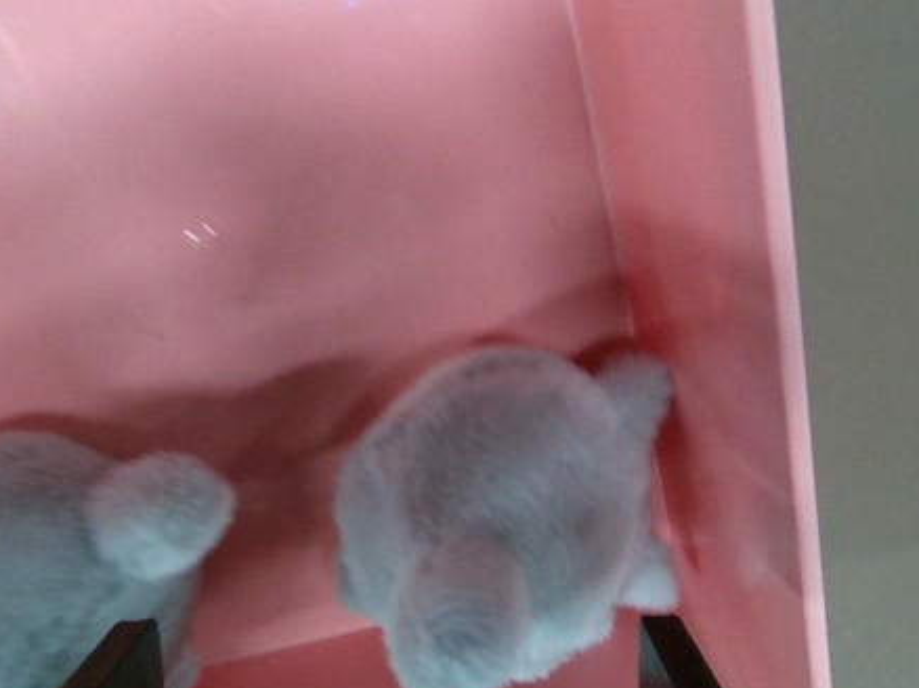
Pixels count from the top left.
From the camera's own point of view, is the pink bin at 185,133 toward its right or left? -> left
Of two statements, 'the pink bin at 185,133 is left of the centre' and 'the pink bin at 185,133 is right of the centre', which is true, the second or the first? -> the first
